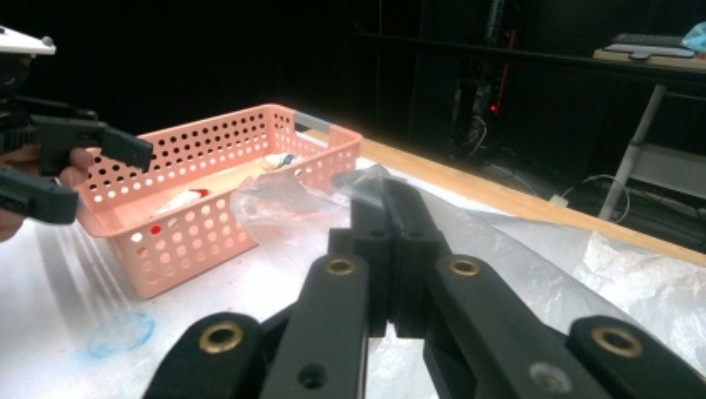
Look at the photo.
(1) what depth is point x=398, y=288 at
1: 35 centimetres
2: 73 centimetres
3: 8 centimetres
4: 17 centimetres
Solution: 3
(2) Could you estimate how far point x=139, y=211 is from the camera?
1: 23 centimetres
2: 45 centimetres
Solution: 2
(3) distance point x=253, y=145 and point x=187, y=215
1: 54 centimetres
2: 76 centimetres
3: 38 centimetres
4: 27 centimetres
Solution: 4
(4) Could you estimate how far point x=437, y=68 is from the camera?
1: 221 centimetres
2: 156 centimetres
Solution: 2
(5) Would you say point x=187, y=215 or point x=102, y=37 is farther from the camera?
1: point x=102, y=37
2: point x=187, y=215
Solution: 1
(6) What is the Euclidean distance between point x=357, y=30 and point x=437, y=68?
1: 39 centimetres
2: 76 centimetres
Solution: 1
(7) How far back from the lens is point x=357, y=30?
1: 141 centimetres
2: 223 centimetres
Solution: 1
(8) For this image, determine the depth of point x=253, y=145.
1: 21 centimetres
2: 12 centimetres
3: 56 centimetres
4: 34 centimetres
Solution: 3
